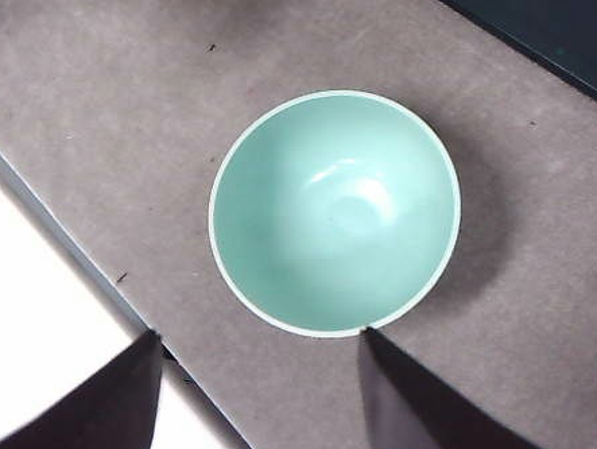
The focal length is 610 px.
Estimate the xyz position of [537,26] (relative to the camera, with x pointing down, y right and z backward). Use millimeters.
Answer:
(-107, 128, -335)

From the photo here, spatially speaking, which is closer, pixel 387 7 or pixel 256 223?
pixel 256 223

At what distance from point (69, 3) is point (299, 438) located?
336 millimetres

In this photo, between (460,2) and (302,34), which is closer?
(460,2)

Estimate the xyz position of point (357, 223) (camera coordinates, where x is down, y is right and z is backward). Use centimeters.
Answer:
(-0.1, 3.2, -33.7)

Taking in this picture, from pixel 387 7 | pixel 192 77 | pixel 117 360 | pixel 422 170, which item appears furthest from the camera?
pixel 192 77

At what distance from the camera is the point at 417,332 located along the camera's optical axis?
1.055 ft

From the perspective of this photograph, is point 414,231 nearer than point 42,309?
Yes

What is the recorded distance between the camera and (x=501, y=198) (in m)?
0.325

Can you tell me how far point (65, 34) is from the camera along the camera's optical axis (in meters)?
0.423

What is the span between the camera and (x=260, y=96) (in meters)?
0.373

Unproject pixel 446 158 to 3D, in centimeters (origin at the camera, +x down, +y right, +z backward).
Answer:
(-3.1, 7.0, -29.2)

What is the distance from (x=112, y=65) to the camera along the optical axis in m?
0.406

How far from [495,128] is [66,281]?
0.269 m

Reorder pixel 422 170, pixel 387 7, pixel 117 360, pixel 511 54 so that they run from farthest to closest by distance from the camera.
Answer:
pixel 387 7
pixel 511 54
pixel 422 170
pixel 117 360

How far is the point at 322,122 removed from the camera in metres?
0.318

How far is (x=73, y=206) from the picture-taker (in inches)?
15.27

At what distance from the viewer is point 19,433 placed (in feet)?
0.272

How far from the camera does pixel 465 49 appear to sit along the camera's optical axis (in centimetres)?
34.6

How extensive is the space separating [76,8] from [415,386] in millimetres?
415

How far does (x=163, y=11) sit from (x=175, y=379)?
9.52 inches
